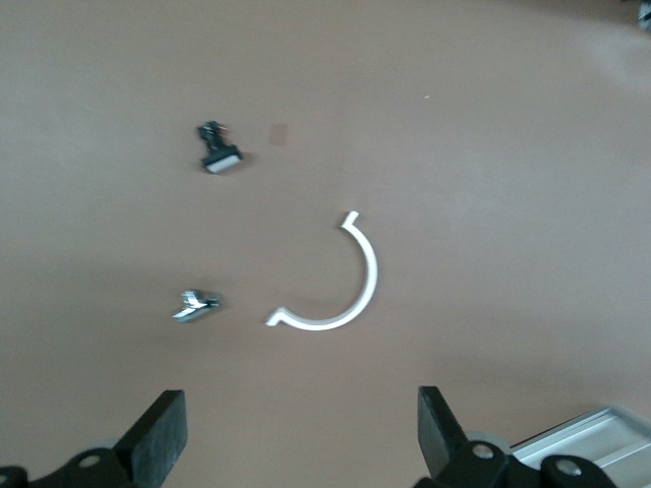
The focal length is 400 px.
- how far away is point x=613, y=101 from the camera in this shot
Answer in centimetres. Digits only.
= 57.0
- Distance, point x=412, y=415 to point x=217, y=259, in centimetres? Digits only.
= 36.4
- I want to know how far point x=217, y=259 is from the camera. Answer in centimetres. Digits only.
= 54.6
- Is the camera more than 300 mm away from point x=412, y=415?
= Yes
